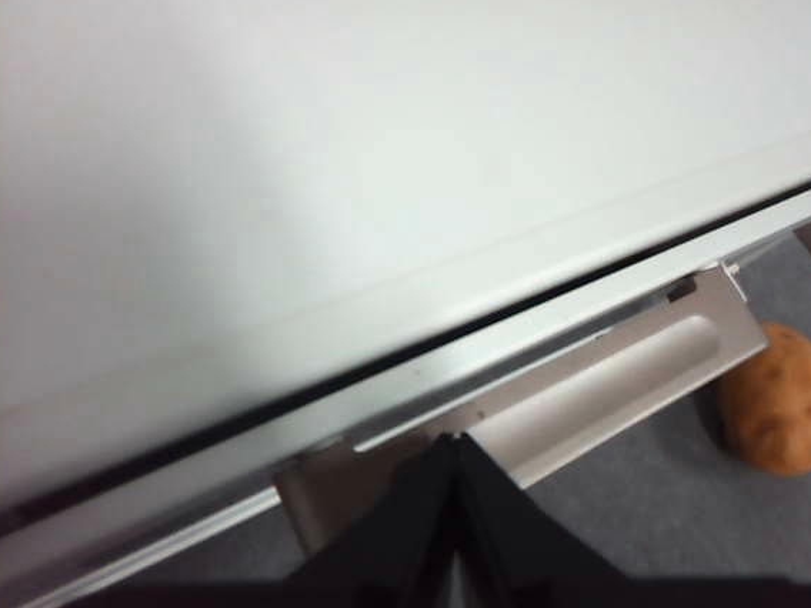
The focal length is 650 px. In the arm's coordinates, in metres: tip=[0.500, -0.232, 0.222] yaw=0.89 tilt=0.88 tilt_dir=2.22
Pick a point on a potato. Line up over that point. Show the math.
Potato: at (777, 398)
Where the gripper would land: (458, 480)
Gap right in the image ~ 0.227 m
Gap up in the image ~ 0.101 m
Image right, in the arm's axes = (cos(yaw), sin(yaw)) = (cos(0.89), sin(0.89)) = (0.629, 0.777)
Image up, in the arm's axes = (-sin(yaw), cos(yaw)) = (-0.777, 0.629)
Move = gap right * image right + gap up * image up = 0.227 * (0.629, 0.777) + 0.101 * (-0.777, 0.629) = (0.064, 0.240) m
Goal = tip + move = (0.500, -0.232) + (0.064, 0.240) = (0.564, 0.008) m
Distance to move = sqrt(0.064**2 + 0.240**2) = 0.248 m
Already lined up (within 0.02 m)? 0.248 >= 0.02, so no
